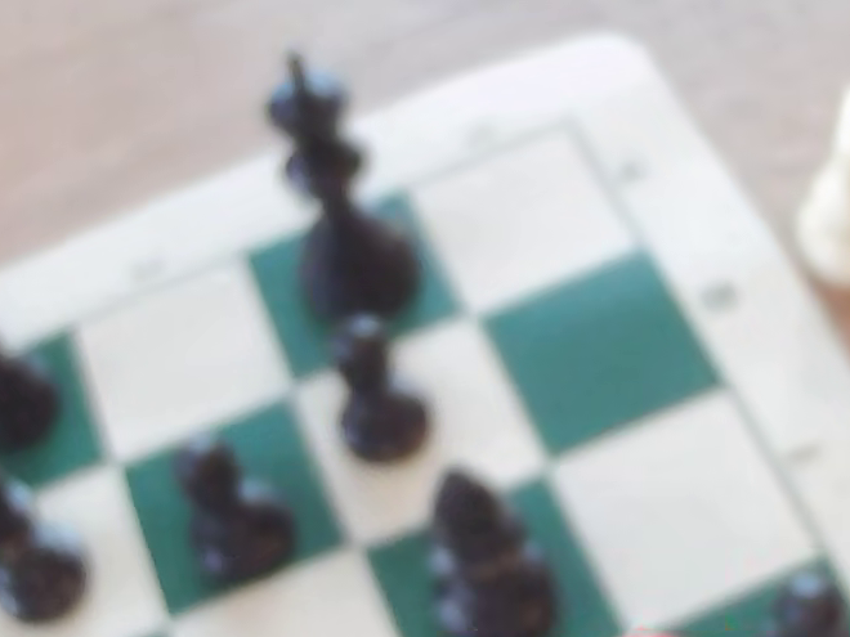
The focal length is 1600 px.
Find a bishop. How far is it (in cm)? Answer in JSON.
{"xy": [484, 564], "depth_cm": 24.0}
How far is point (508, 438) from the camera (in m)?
0.27
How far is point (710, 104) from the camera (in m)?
0.30
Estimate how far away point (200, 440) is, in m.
0.26
